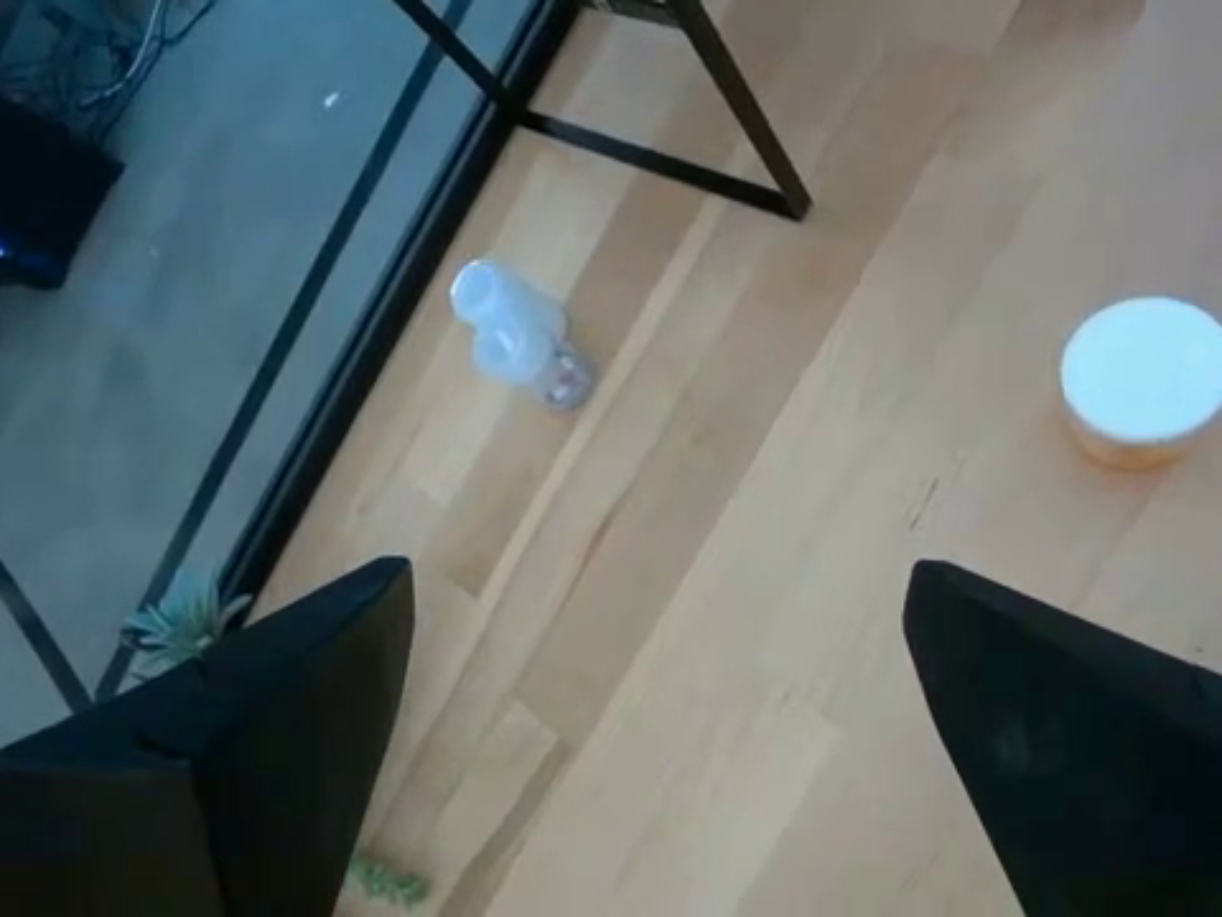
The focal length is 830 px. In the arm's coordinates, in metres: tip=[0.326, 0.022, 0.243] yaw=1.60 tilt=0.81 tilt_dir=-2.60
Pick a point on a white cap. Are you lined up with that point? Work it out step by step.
White cap: at (1149, 383)
Spot straight below the gripper: (907, 701)
Offset right in the picture ≈ 0.090 m
Offset up in the picture ≈ 0.087 m
Picture right, in the arm's axes = (cos(yaw), sin(yaw)) = (cos(1.60), sin(1.60)) = (-0.029, 1.000)
Picture up, in the arm's axes = (-sin(yaw), cos(yaw)) = (-1.000, -0.029)
Move = offset right · picture right + offset up · picture up = 0.090 · (-0.029, 1.000) + 0.087 · (-1.000, -0.029) = (-0.090, 0.087) m
Goal = tip + move = (0.326, 0.022) + (-0.090, 0.087) = (0.236, 0.109) m
Length of the move = √((-0.090)² + 0.087²) = 0.125 m
Lined up (within 0.02 m)? 0.125 ≥ 0.02, so no
